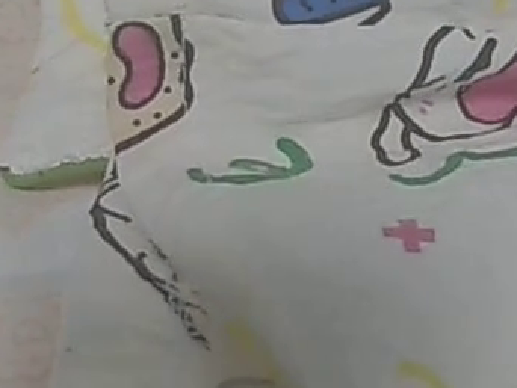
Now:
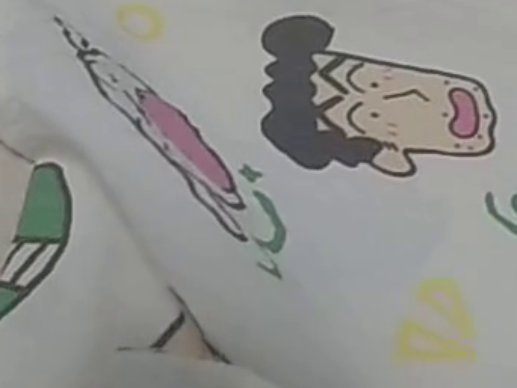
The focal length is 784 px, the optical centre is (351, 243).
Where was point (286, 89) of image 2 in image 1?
out of view
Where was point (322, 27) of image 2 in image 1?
out of view
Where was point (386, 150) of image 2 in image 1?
out of view
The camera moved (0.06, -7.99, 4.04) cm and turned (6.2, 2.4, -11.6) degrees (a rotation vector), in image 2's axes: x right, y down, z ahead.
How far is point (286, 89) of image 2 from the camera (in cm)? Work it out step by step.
Match in image 1: out of view, so can't triangulate
Estimated depth ≈ 18.8 cm
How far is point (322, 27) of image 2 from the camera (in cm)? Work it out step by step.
Match in image 1: out of view, so can't triangulate
Estimated depth ≈ 19.6 cm
